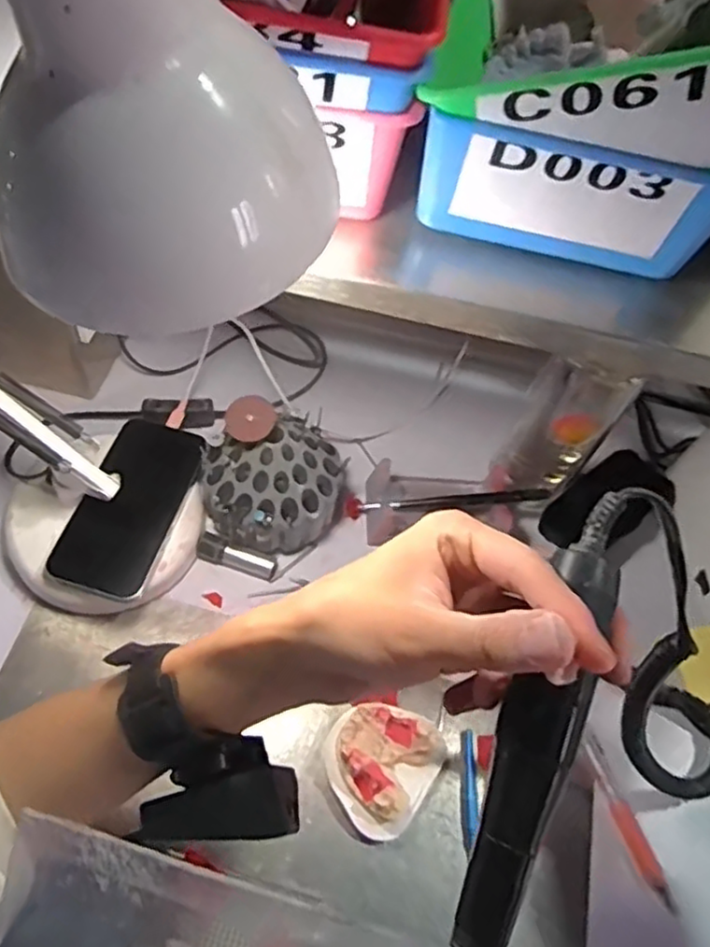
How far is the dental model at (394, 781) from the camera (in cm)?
42.8
